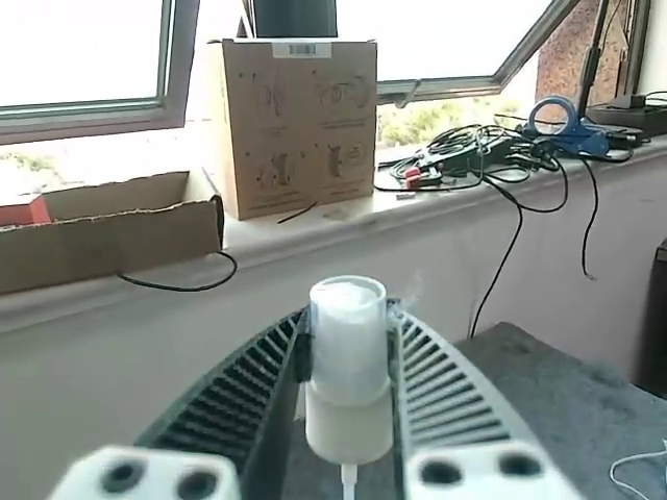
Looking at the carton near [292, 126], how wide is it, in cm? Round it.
19 centimetres.

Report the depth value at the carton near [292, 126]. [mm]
514 millimetres.

